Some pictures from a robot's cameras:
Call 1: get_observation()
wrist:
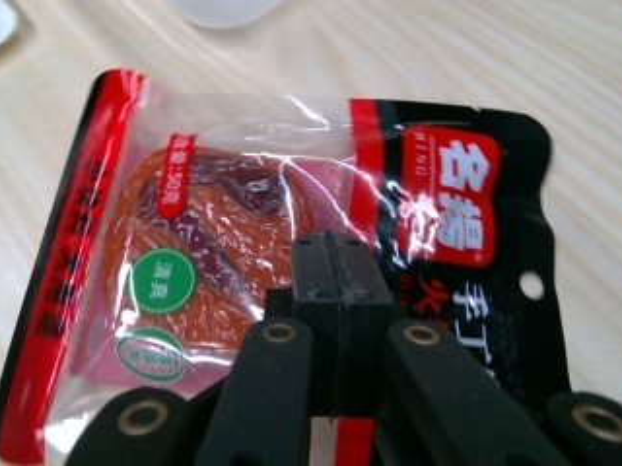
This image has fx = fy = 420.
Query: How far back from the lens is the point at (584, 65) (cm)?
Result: 16.5 centimetres.
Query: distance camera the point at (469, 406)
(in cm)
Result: 5.5 centimetres.
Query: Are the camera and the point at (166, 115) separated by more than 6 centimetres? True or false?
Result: True.
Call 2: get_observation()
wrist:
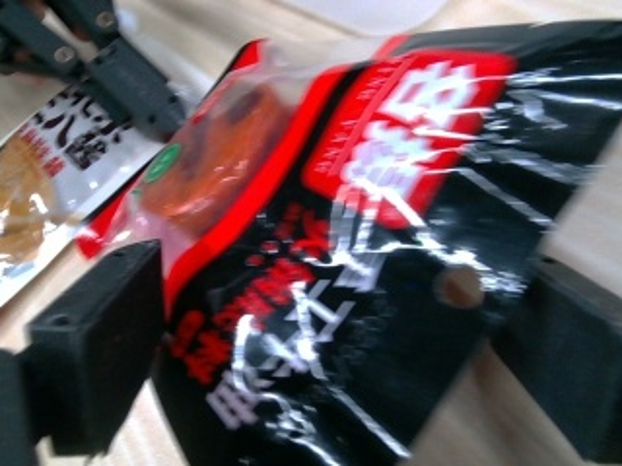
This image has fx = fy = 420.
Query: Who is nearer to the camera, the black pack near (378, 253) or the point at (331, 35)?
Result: The black pack near (378, 253).
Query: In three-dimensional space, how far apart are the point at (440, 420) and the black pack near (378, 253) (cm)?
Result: 5.7 centimetres.
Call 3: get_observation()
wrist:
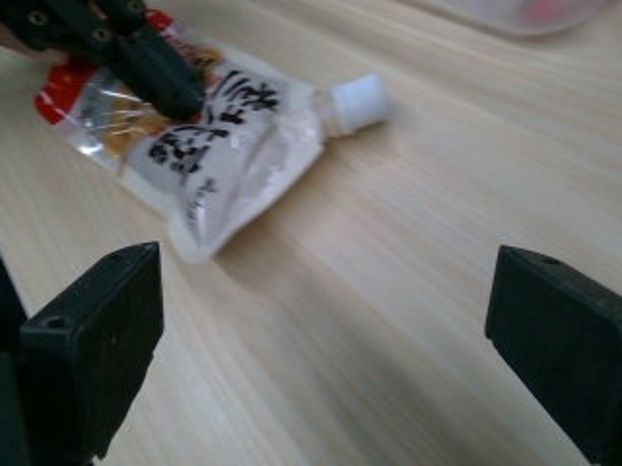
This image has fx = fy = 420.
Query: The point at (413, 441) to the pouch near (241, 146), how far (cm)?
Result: 11.3 centimetres.
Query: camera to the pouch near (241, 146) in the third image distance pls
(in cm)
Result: 15.9 centimetres.
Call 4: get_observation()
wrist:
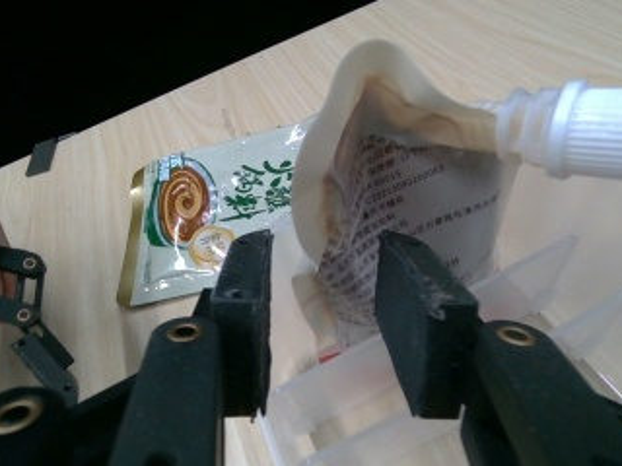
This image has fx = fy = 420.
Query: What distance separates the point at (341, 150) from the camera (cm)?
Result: 8.9 centimetres.
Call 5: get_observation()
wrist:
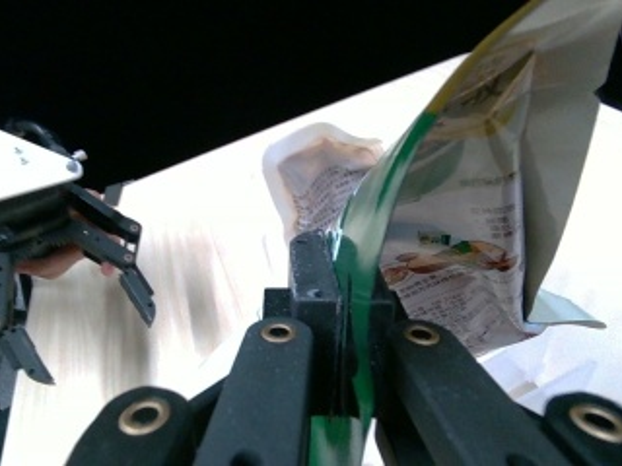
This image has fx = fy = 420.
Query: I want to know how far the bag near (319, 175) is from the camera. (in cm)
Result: 20.1 centimetres.
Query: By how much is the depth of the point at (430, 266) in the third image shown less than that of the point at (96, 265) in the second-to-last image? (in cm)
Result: 13.7 centimetres.
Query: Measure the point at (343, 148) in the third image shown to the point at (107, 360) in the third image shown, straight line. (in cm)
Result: 12.7 centimetres.
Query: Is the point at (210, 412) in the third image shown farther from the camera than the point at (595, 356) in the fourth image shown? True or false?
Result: False.
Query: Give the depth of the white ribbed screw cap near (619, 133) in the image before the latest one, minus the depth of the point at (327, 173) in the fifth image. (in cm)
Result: -11.3 centimetres.
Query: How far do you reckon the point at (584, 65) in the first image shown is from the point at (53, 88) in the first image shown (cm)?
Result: 20.0 centimetres.
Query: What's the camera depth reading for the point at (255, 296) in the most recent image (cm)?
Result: 34.4 centimetres.
